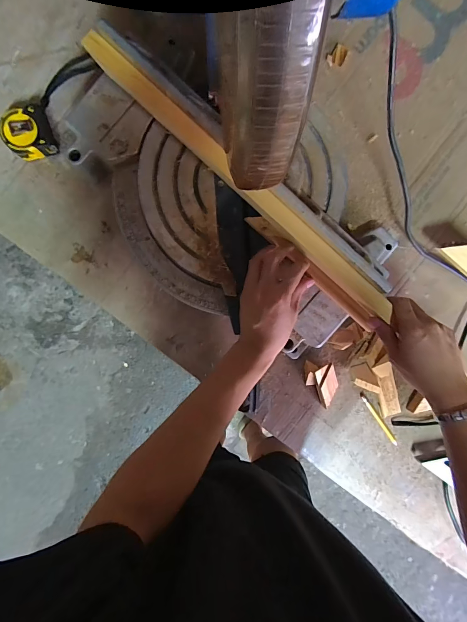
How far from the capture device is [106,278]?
0.52 meters

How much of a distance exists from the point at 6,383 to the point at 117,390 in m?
0.41

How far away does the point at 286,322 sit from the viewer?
40.8 centimetres

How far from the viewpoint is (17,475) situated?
127.1 centimetres

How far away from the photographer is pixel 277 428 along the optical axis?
0.55m

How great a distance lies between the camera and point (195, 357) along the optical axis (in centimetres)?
53.8

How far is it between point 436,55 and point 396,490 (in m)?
0.74

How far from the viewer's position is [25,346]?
122.9cm

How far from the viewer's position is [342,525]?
1361mm

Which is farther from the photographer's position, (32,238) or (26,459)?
(26,459)

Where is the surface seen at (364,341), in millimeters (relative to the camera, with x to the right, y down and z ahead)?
(222, 51, 547)

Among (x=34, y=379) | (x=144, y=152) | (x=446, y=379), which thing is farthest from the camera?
(x=34, y=379)

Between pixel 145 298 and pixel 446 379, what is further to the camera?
pixel 145 298

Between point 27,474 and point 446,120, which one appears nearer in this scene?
point 446,120

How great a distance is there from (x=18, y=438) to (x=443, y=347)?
1.45m

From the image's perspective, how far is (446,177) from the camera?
1.759ft

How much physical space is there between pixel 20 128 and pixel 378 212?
1.888 ft

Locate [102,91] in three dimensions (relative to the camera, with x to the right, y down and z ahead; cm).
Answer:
(-17.9, -30.0, 44.1)

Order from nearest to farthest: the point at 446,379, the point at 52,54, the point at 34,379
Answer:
the point at 446,379
the point at 52,54
the point at 34,379

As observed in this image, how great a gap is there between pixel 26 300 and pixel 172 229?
1059mm

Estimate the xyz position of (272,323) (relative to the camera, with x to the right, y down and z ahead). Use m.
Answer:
(0.049, 0.016, 0.398)

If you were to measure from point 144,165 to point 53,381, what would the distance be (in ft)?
3.54

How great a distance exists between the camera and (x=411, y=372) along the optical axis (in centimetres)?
40.4
